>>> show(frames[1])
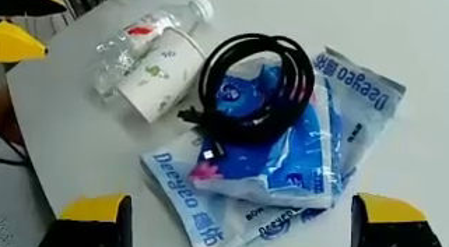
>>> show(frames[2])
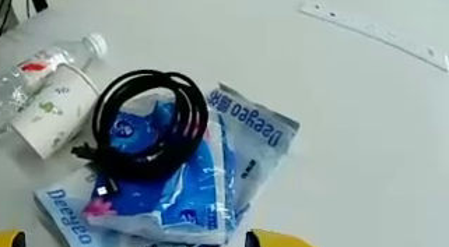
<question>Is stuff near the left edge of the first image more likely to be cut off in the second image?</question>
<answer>yes</answer>
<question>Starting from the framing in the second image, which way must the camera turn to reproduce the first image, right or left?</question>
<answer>left</answer>
